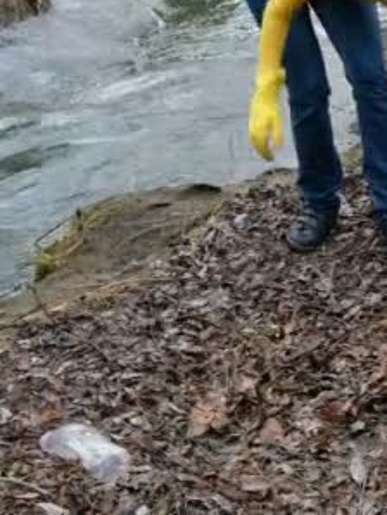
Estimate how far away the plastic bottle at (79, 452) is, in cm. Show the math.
Endpoints: (45, 432), (126, 475)
Physical span ≈ 23.5 cm
Span in the image = √((126 - 45)² + (475 - 432)²) = 92 px
Focal length ≈ 1180 px
Distance from the camera = focal length × physical span / span in the image = 1180 × 23.5 / 92 = 301.4 cm
